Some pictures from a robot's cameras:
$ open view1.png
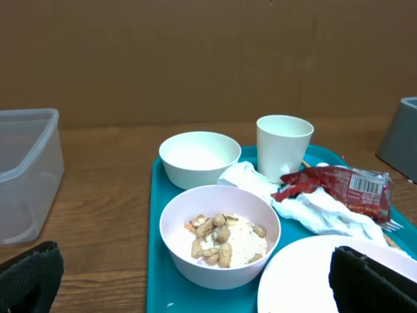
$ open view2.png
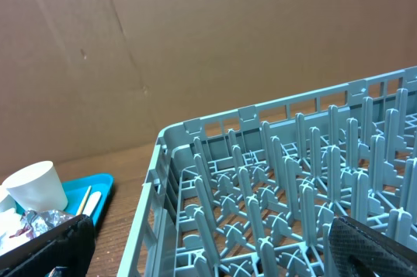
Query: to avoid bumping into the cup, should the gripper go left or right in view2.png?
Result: right
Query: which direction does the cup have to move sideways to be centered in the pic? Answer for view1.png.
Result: left
